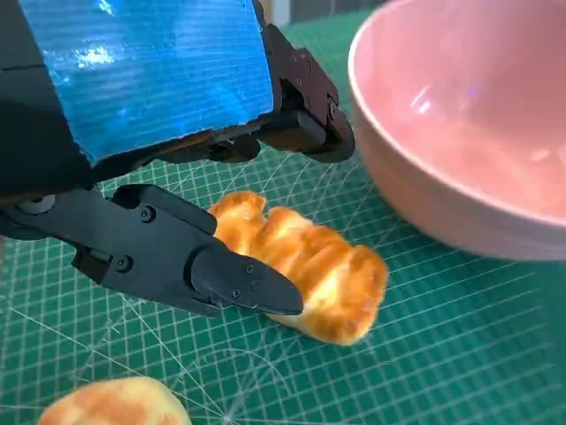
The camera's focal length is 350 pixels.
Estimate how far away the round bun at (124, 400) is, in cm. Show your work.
Actual span ≈ 5.2 cm
Edge pixels: (57, 400), (179, 400)
Apparent span = 179 - 57 = 122 px
Depth = focal length * actual span / apparent span = 350 * 5.2 / 122 = 14.9 cm
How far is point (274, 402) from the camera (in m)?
0.185
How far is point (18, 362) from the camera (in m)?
0.196
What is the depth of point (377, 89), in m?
0.233
